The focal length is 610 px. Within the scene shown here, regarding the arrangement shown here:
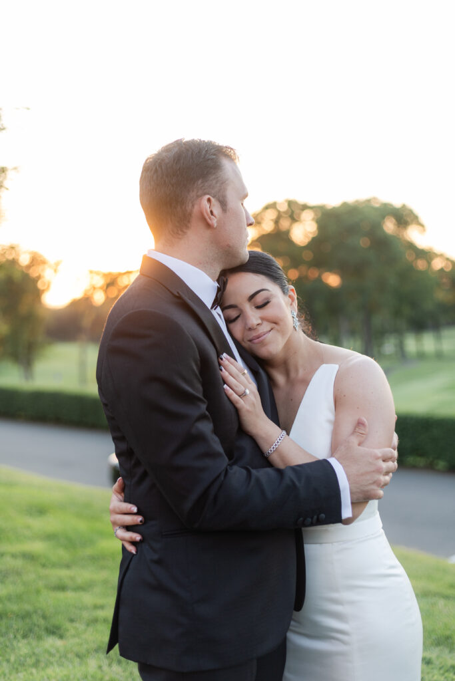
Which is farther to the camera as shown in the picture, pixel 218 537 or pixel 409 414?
pixel 409 414

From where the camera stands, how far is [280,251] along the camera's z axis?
144 feet

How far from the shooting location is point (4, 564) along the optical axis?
18.8ft

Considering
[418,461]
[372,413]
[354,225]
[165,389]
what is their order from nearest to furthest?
1. [165,389]
2. [372,413]
3. [418,461]
4. [354,225]

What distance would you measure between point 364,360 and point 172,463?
1.26m

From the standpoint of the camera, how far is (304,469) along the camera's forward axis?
80.7 inches

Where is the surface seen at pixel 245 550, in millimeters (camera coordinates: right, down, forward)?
(61, 715, 2072)

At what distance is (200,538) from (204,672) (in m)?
0.44

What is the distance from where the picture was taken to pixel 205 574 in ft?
6.54

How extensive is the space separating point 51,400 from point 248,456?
21928mm

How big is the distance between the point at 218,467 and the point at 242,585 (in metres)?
0.48

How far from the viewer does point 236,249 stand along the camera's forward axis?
7.52 feet

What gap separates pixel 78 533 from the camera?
699 centimetres

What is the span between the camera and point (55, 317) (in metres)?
76.8

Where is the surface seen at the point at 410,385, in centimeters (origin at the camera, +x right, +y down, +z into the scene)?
(1108, 273, 3709)

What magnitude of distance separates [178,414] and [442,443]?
507 inches

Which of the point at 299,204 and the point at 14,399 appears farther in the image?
the point at 299,204

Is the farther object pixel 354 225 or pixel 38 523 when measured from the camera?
pixel 354 225

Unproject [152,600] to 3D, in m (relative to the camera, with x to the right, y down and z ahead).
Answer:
(-0.25, 0.86, 2.01)

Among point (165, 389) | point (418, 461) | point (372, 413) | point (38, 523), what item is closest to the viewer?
point (165, 389)

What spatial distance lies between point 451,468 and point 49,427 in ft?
46.5

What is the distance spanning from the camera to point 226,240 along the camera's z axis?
2.25 m

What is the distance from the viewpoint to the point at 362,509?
2570mm
